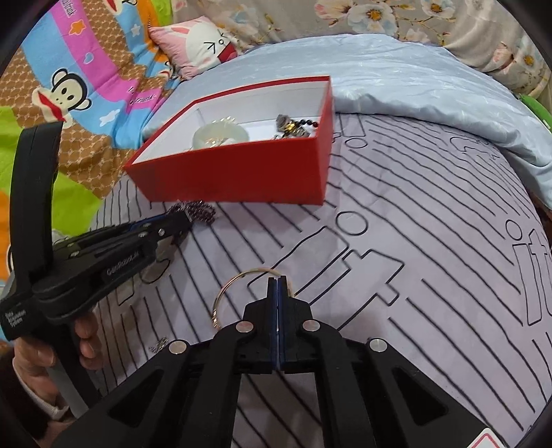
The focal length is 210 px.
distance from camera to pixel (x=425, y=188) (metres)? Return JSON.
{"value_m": 0.161}
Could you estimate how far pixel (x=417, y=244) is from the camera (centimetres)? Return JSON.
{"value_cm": 13.5}
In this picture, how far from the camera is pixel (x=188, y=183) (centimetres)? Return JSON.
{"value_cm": 19.7}
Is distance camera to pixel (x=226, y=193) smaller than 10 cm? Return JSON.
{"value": false}
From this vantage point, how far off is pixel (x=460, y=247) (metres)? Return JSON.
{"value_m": 0.121}
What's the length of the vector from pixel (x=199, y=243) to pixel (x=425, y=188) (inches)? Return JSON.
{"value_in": 8.5}
